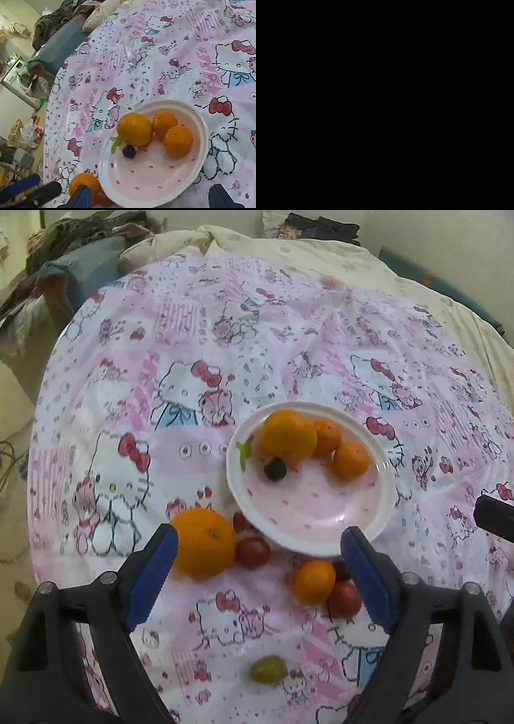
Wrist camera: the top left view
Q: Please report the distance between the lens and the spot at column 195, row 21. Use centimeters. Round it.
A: Approx. 44 centimeters
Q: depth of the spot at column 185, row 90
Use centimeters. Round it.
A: Approx. 33 centimeters
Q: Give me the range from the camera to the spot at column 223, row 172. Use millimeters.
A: Approx. 188 millimeters
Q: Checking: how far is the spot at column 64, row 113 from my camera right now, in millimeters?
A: Approx. 534 millimeters
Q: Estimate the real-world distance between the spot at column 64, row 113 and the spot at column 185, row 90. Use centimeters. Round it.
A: Approx. 37 centimeters
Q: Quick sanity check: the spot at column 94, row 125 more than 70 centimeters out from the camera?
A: Nope
